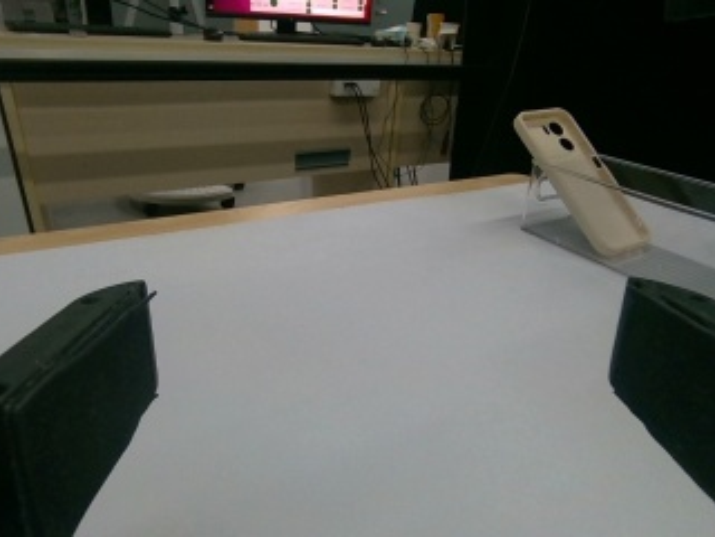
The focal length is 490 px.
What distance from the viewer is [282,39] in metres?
1.65

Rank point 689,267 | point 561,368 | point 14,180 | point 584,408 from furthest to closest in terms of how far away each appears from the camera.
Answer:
point 14,180 > point 689,267 > point 561,368 > point 584,408

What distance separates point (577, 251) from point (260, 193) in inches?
77.16

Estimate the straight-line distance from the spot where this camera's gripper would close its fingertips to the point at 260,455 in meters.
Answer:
0.14

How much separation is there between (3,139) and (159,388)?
49.57 inches

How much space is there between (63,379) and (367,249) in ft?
1.25

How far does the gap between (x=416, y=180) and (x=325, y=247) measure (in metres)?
1.52

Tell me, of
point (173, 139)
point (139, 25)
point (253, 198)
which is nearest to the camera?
point (173, 139)

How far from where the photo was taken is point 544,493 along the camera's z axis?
0.709 feet

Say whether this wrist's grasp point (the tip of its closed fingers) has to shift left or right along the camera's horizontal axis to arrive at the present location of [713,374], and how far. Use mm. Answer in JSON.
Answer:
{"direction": "right", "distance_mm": 49}

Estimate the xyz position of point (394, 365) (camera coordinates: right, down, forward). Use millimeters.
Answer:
(21, 58, 289)

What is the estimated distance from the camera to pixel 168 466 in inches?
8.24

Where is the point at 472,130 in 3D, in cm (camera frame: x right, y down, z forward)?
(38.0, -45.7, 162.8)

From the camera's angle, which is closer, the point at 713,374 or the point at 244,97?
the point at 713,374

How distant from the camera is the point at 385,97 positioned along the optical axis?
168.0cm

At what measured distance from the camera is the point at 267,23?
1.81 metres

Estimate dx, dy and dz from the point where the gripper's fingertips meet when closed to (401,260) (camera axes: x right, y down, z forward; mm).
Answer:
(33, -13, 309)

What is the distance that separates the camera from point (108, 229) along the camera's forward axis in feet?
1.60

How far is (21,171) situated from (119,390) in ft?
4.79

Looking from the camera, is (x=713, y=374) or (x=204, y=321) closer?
(x=713, y=374)

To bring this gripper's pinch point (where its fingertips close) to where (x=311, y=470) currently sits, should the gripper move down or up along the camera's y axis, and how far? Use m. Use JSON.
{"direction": "down", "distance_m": 0.084}

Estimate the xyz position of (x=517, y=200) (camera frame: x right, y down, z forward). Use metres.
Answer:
(0.197, -0.084, 0.610)

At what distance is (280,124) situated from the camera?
5.070ft

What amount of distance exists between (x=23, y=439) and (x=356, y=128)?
5.611 feet

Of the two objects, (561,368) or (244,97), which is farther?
(244,97)

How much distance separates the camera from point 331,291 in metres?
0.36

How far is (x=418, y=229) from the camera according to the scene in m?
0.50
